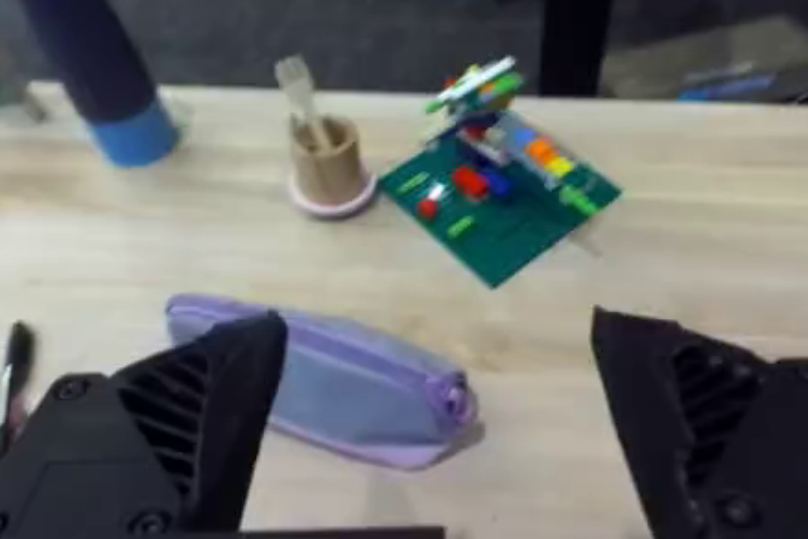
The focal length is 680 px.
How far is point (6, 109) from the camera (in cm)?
67.7
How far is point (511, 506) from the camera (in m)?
0.450
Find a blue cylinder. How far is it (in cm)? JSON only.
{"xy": [91, 52], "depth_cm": 55.8}
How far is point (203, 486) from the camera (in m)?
0.119
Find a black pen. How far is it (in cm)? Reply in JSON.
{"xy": [17, 349], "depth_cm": 52.9}
